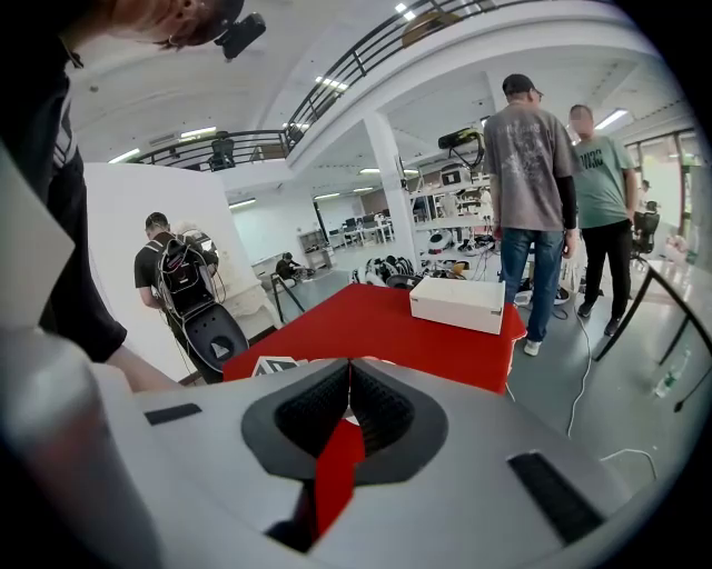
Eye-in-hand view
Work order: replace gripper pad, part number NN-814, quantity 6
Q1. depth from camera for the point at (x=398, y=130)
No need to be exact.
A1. 9 ft

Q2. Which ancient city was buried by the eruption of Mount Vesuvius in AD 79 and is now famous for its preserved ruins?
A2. Pompeii

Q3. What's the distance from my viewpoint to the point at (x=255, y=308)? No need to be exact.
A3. 5 ft

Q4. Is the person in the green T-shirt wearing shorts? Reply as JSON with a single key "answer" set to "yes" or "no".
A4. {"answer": "no"}

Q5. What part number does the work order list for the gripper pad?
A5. The part number listed is NN-814.

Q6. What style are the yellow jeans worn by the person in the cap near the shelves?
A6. The jeans are blue, not yellow.

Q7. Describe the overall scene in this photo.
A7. The photo shows a bright, open workspace with white walls, a railed upper level and cluttered shelves, seen past a gripper's dark jaws. A white box sits on a red surface in front. Several people are around the room, including two standing near the shelves and one at the left carrying a black backpack-like rig.

